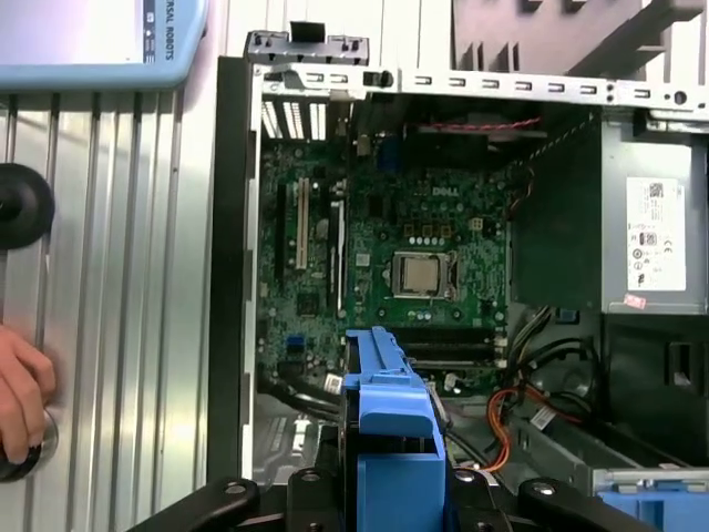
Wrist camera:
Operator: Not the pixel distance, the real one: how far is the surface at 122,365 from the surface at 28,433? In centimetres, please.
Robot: The actual distance between the surface at 122,365 and the surface at 28,433 is close to 9.1 centimetres.
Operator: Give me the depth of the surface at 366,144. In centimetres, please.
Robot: The distance from the camera to the surface at 366,144 is 40.6 centimetres.
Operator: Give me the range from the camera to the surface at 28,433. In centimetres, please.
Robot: The surface at 28,433 sits 38.4 centimetres from the camera.
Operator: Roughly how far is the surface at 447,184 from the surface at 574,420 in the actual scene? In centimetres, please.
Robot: The estimated distance from the surface at 574,420 to the surface at 447,184 is 25.1 centimetres.
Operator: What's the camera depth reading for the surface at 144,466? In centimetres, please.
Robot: The surface at 144,466 has a depth from the camera of 42.5 centimetres.
